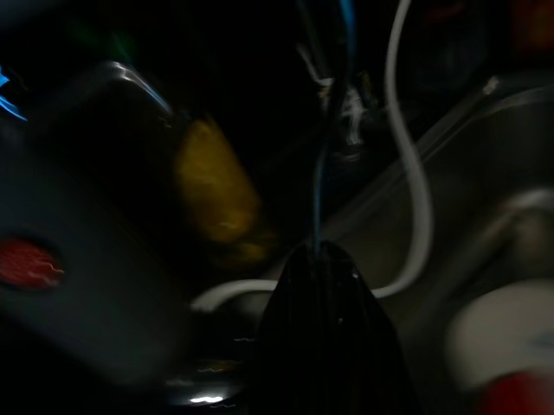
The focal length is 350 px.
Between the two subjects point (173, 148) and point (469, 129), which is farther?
point (469, 129)

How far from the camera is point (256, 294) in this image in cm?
35.7

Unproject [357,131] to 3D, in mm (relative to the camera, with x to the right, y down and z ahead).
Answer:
(100, -97, 450)

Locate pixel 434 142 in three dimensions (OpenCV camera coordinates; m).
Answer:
(0.207, -0.086, 0.464)

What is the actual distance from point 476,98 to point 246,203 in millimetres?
364

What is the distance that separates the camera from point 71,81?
28.5 cm

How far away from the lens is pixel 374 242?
0.422 meters

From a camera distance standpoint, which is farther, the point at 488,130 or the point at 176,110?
the point at 488,130

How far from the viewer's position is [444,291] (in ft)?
1.499

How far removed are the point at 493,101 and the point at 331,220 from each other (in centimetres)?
31.5

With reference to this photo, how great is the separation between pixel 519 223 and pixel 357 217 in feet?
0.901

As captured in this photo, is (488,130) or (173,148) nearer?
(173,148)

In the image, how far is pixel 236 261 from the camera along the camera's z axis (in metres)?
0.394

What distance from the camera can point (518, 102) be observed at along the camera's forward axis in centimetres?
49.5

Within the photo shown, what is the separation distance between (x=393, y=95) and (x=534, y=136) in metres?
0.247

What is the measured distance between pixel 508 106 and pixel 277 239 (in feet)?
1.264

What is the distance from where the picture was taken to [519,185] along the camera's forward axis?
52.6 centimetres

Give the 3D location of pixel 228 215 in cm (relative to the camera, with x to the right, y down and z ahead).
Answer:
(-5.5, 0.9, 38.5)

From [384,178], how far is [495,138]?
0.655 feet

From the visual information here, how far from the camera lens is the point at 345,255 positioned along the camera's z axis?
0.093m

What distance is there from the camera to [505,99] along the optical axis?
1.647ft
